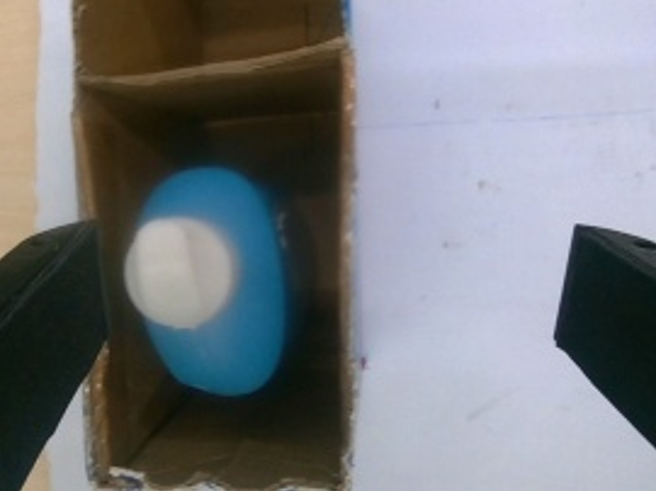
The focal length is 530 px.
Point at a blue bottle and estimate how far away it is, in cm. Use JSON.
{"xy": [229, 319], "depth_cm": 16.3}
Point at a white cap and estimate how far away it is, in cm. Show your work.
Location: (178, 271)
Opposite edges: (163, 325), (198, 219)
Size in the image = √((198 − 163)² + (325 − 219)²) = 112 px
True size ≈ 3.2 cm
Distance from the camera = focal length × true size / size in the image = 530 × 3.2 / 112 = 15.1 cm
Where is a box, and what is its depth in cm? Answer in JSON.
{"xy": [127, 149], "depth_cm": 21.2}
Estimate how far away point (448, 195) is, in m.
0.313
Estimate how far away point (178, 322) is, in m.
0.149
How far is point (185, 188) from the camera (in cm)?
17.2
